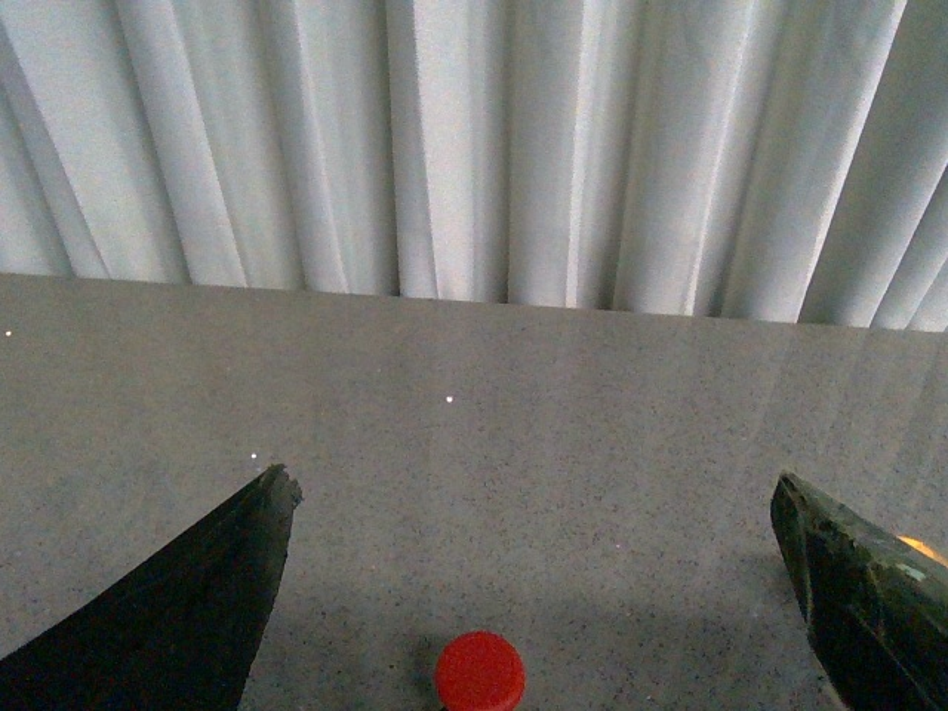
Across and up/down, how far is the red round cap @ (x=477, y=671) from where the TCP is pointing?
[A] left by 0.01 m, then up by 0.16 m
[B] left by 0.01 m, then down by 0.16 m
B
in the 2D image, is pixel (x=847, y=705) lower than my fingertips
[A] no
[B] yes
B
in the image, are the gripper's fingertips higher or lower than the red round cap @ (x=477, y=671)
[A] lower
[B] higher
B
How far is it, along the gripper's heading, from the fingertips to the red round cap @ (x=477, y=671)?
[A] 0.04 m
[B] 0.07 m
B
